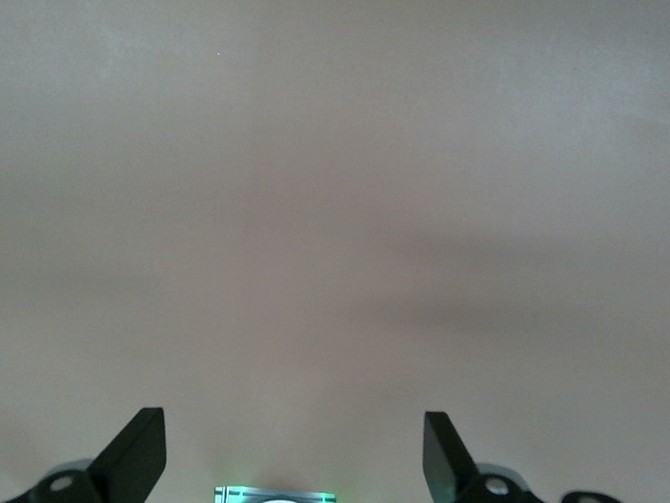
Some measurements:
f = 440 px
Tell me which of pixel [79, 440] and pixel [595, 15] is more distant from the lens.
pixel [79, 440]
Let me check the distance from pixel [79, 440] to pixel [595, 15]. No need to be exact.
90 cm
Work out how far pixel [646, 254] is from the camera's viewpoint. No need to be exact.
61 cm
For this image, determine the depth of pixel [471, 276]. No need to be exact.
60 cm
